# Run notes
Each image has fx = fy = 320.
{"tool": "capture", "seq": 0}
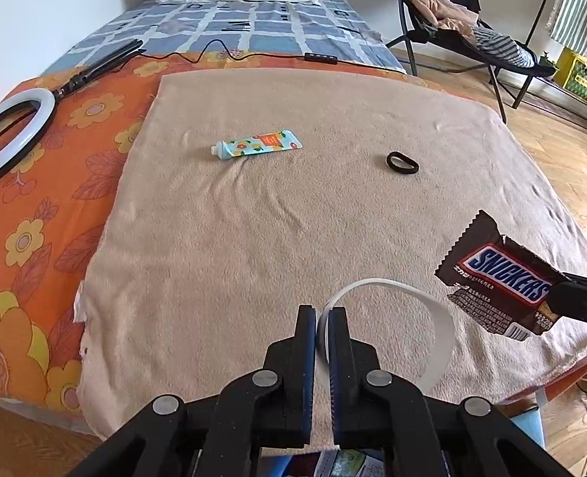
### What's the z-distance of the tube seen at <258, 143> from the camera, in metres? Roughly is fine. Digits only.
0.35

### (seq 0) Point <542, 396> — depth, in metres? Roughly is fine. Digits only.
0.42

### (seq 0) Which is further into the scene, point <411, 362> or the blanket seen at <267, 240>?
blanket seen at <267, 240>

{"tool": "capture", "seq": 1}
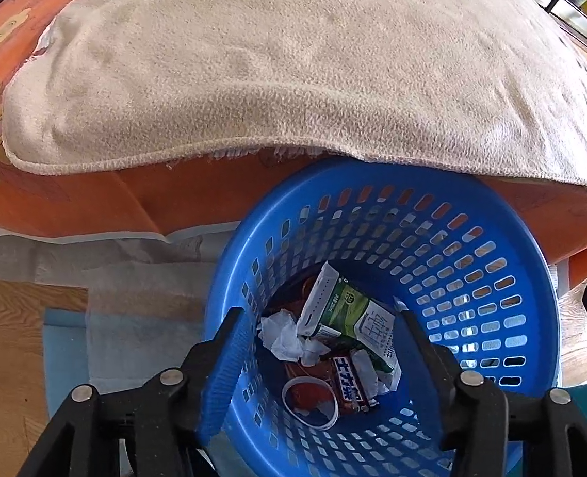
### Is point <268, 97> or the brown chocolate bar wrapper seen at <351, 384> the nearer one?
point <268, 97>

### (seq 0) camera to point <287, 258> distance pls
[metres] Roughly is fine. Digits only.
0.28

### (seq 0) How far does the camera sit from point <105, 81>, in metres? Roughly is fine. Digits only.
0.47

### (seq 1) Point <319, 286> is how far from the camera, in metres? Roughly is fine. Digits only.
0.34

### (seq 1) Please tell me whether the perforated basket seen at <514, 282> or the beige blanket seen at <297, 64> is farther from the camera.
perforated basket

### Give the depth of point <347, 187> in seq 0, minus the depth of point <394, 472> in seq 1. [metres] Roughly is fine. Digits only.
0.15

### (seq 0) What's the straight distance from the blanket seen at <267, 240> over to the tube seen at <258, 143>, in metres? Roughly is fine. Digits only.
0.13

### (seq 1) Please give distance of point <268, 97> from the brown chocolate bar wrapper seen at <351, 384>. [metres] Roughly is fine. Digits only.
0.29

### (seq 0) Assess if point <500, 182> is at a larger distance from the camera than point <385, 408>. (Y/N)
Y

